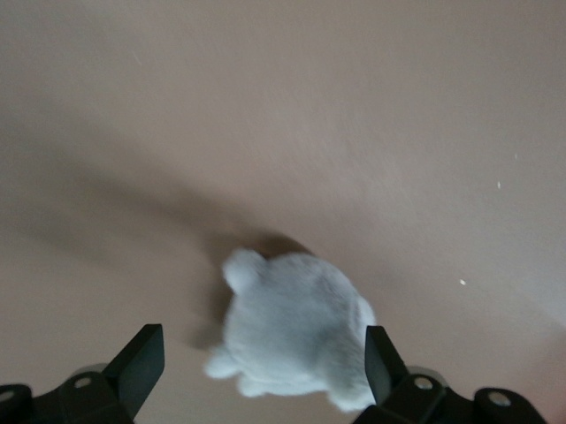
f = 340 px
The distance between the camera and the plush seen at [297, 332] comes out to 8 inches.
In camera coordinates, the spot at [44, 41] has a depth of 7 inches.
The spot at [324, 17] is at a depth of 8 inches.
